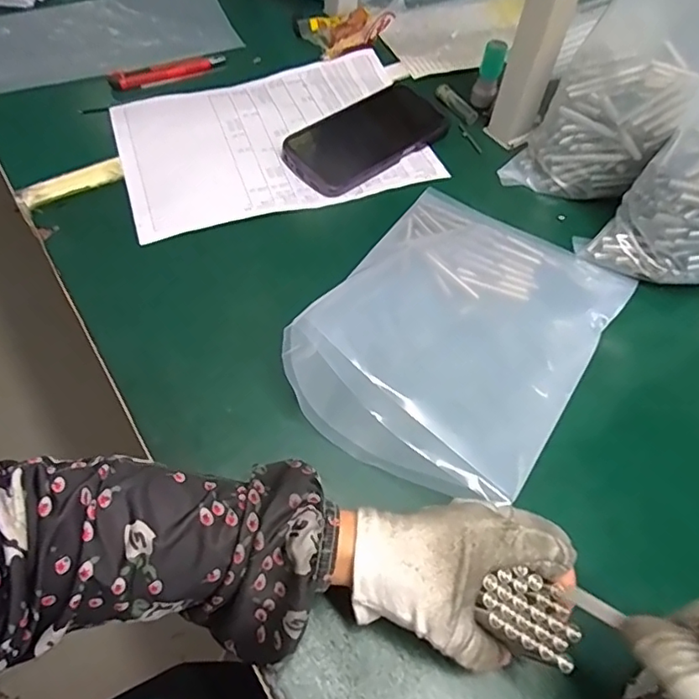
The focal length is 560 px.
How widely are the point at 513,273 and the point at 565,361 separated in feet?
0.297

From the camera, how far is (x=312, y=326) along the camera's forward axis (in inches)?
13.40

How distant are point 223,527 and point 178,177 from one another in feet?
1.213

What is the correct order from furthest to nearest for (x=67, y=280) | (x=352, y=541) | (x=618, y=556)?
(x=67, y=280) → (x=618, y=556) → (x=352, y=541)

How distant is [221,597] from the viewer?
28.0 centimetres

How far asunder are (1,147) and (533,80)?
1.974ft

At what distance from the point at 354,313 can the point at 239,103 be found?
13.96 inches

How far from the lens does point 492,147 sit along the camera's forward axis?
0.588 m

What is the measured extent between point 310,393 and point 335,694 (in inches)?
6.82

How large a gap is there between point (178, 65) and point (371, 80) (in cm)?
22.2

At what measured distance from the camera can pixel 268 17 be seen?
739mm

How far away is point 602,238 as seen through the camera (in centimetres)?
49.5

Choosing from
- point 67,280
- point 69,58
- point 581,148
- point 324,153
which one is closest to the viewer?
point 67,280

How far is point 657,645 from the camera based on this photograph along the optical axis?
24.1cm

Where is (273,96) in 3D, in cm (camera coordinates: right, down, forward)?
(-8.4, -27.2, 61.2)

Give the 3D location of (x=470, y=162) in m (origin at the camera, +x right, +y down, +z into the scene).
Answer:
(0.117, -0.183, 0.571)

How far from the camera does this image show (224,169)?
524 mm

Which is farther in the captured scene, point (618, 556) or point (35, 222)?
point (35, 222)

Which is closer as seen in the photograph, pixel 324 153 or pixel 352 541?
pixel 352 541

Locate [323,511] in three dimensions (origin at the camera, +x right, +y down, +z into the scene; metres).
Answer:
(-0.014, 0.084, 0.287)

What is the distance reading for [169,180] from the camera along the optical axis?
0.525 m

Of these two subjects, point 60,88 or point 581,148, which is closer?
point 581,148

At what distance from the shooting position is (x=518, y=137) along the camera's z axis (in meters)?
0.582
